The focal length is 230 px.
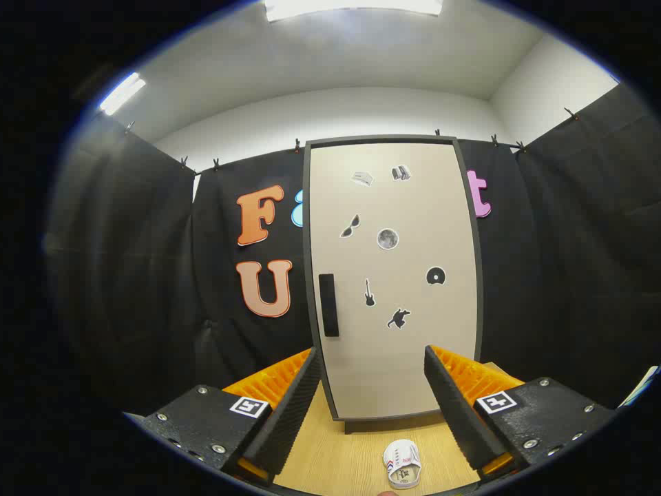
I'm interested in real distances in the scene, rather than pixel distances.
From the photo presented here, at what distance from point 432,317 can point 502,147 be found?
1.298 metres

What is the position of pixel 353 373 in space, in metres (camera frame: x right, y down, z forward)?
(0.039, 0.318, 0.430)

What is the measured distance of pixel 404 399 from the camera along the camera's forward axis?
40.8cm

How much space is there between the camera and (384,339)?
1.389ft

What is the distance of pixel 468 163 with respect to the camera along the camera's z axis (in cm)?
95.5

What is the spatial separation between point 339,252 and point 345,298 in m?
0.107

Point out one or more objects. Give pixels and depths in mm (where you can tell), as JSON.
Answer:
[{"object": "small white shoe", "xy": [402, 463]}, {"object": "dark handle", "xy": [328, 304], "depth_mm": 433}, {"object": "wooden table", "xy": [339, 461]}, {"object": "shoe cabinet", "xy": [394, 275], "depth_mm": 432}]

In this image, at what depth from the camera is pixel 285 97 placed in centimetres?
142.0

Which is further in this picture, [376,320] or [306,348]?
[306,348]

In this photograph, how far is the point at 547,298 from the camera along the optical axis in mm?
716

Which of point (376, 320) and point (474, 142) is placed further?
point (474, 142)

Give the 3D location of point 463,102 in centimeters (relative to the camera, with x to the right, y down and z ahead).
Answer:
(105.6, -150.8, 131.3)

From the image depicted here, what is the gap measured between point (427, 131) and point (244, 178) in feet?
4.009

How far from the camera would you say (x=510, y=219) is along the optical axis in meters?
0.860

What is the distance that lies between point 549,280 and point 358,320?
1071 millimetres

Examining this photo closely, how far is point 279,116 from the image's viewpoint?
1.373m

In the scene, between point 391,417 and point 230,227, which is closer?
point 391,417

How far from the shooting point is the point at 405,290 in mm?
425
